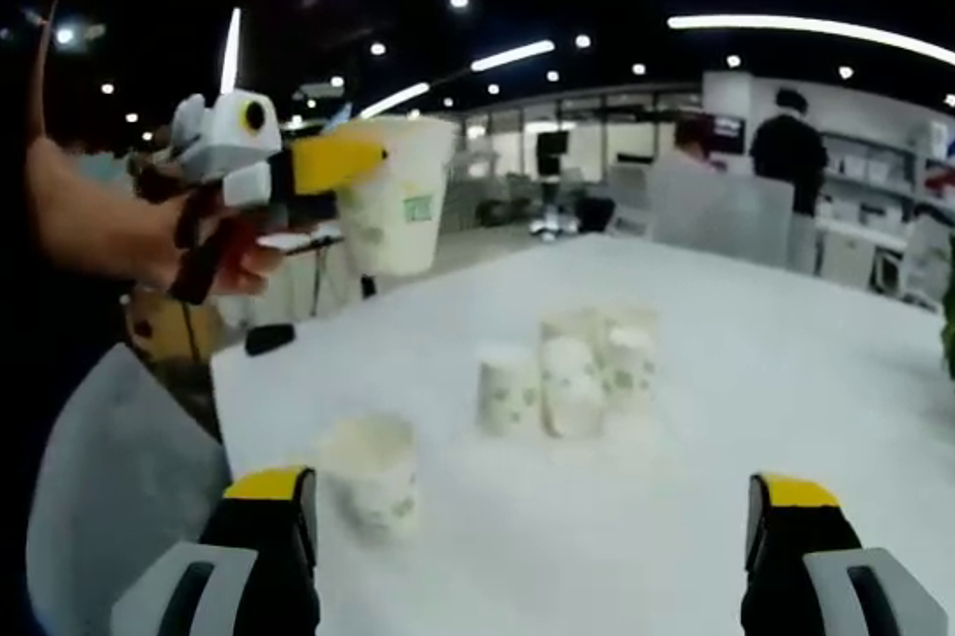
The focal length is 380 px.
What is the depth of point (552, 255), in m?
1.023
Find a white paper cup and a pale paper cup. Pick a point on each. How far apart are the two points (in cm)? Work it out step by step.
White paper cup: pixel (510, 398), depth ~ 32.6 cm
Pale paper cup: pixel (572, 375), depth ~ 34.5 cm
Gap in the image plane ~ 6.0 cm
Depth gap = 34.5 - 32.6 = 1.9 cm
Total distance = sqrt(gap in the image plane**2 + depth gap**2) = sqrt(6.0**2 + 1.9**2) = 6.3 cm
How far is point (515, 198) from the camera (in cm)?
561.7
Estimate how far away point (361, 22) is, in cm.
48.2
